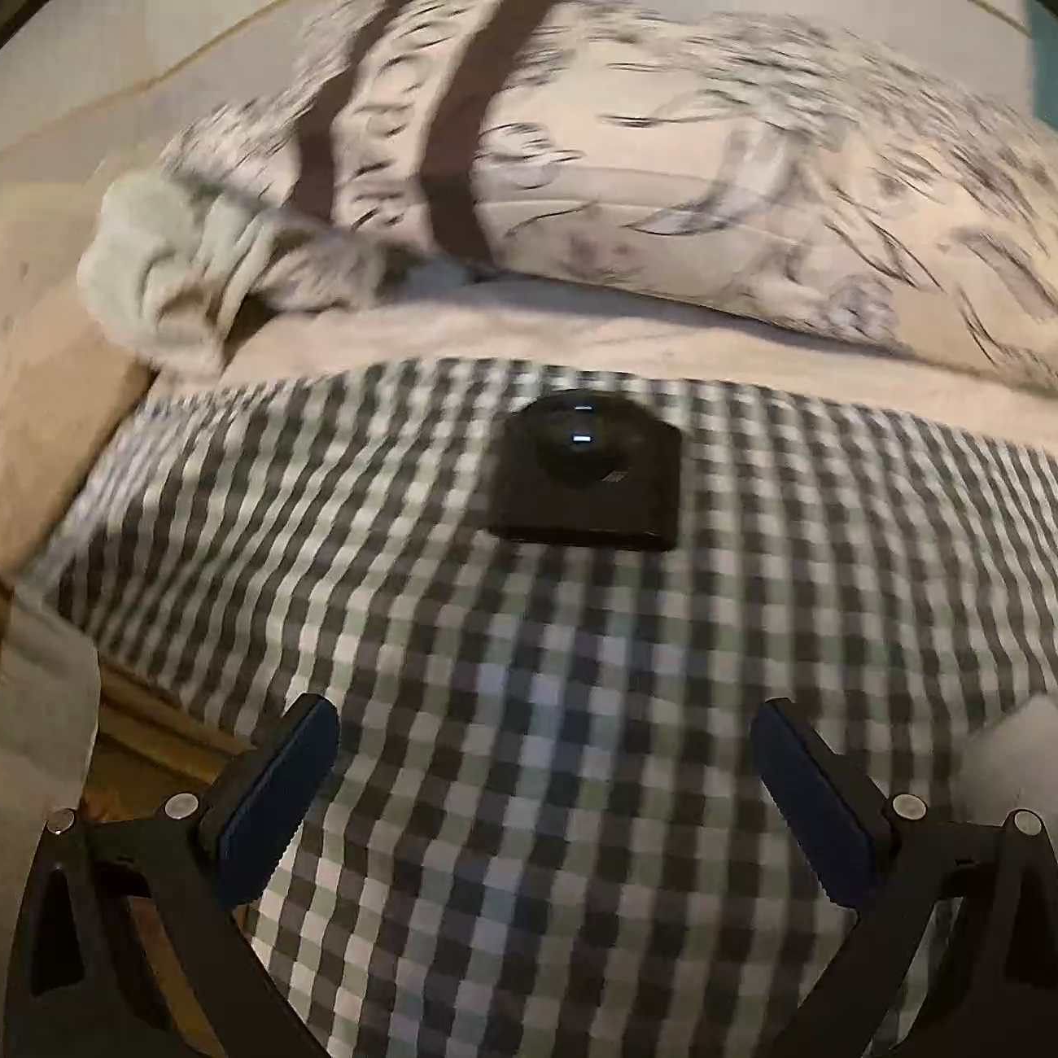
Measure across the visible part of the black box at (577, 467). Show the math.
Physical span: about 6.7 cm
Edge pixels: (495, 462), (680, 475)
Apparent span = sqrt((680 - 495)^2 + (475 - 462)^2) = 185 px
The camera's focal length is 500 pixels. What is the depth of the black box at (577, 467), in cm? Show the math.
Depth = focal length * physical span / apparent span = 500 * 6.7 / 185 = 18.1 cm
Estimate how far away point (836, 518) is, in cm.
17.9
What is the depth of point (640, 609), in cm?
16.9
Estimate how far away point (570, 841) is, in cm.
12.6
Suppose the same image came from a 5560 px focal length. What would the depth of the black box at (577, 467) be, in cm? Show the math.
Depth = focal length * physical span / apparent span = 5560 * 6.7 / 185 = 201.4 cm
